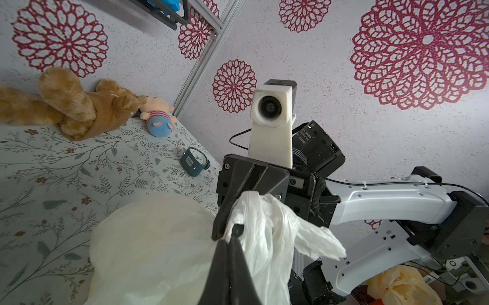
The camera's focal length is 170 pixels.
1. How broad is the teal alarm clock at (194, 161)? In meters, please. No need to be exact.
0.08 meters
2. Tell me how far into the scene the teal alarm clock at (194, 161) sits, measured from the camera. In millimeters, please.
579 millimeters
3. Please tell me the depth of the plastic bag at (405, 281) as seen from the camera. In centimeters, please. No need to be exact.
60 centimeters
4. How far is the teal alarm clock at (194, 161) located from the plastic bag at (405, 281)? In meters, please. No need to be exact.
0.84 meters
